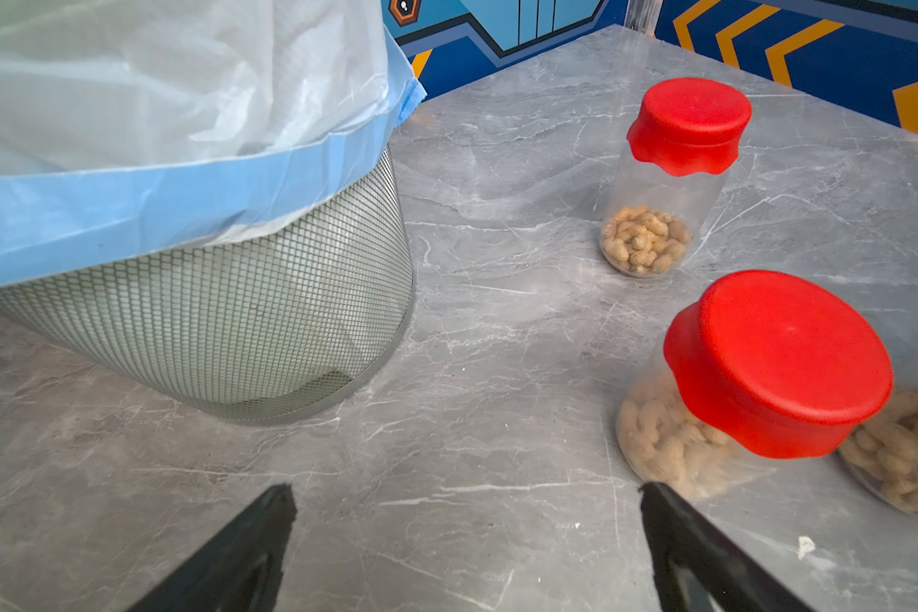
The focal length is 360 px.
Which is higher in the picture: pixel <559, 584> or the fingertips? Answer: the fingertips
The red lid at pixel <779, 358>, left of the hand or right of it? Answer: right
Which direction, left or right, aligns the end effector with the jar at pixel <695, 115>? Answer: right
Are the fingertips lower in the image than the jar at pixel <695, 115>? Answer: yes
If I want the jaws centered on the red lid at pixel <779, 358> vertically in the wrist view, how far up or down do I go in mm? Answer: 5 mm up
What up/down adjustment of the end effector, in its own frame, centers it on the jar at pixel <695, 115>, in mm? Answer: 80 mm up
